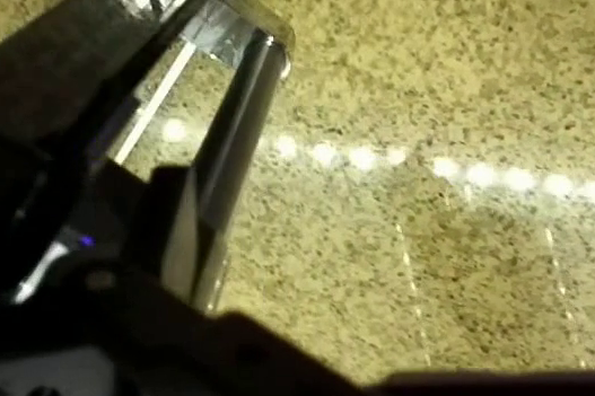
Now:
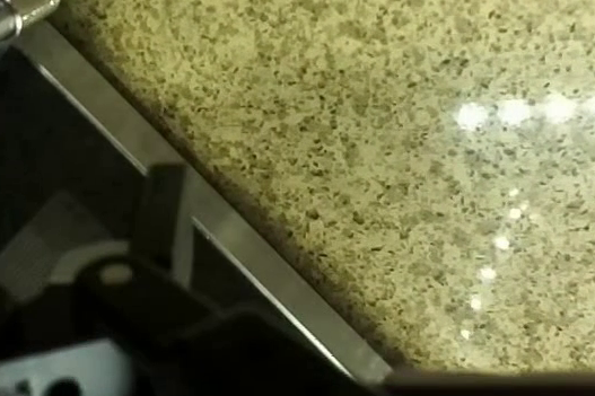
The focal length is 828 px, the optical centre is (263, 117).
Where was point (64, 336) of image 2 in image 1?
on the gripper
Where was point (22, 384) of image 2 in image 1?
on the gripper
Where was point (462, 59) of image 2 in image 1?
out of view
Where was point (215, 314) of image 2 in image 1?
on the gripper
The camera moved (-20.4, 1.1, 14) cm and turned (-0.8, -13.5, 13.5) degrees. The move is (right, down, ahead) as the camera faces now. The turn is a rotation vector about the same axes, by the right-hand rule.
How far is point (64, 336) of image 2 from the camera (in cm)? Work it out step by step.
Match in image 1: it moves with the camera, so can't triangulate
Depth ~ 11.0 cm
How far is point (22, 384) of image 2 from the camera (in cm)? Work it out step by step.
Match in image 1: it moves with the camera, so can't triangulate
Depth ~ 10.9 cm
